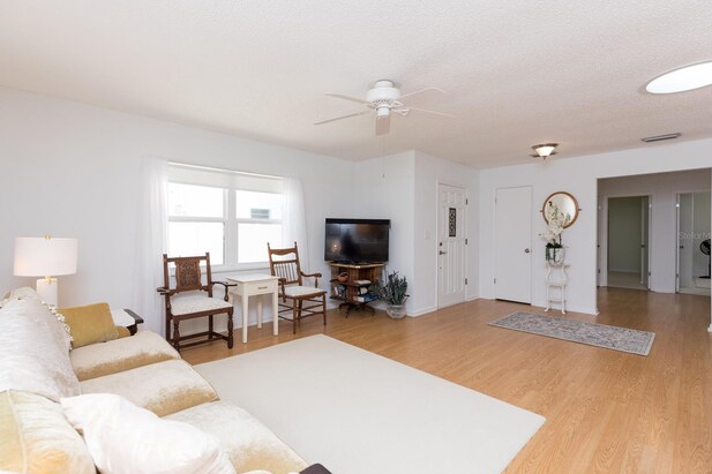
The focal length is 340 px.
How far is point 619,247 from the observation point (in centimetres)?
871

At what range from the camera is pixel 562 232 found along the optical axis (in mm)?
5422

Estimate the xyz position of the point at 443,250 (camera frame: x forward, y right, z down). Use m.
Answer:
(5.52, 1.42, 0.23)

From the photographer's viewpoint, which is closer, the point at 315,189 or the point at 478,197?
the point at 315,189

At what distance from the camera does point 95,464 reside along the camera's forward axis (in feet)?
2.72

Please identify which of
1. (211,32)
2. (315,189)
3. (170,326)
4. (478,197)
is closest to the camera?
(211,32)

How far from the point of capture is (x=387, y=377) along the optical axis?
2.88 meters

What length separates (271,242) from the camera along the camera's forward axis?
187 inches

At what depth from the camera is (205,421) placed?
1436 millimetres

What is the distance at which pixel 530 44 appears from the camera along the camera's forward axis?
2.12m

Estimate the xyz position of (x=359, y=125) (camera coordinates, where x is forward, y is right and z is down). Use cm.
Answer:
(370, 4, -122)

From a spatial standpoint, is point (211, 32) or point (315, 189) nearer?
point (211, 32)

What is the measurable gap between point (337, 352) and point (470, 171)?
4.17m

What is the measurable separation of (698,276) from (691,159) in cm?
367

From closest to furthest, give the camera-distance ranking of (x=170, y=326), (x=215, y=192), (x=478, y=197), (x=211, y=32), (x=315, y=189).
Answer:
(x=211, y=32) < (x=170, y=326) < (x=215, y=192) < (x=315, y=189) < (x=478, y=197)

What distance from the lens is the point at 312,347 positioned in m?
3.61

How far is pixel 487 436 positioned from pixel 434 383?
2.35ft

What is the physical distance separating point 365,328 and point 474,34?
11.2 ft

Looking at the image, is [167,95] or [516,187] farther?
[516,187]

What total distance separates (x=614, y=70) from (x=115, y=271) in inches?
183

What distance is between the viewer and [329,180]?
534 cm

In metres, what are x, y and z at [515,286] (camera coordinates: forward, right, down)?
(5.90, 2.75, 0.86)

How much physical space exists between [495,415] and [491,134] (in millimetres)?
3068
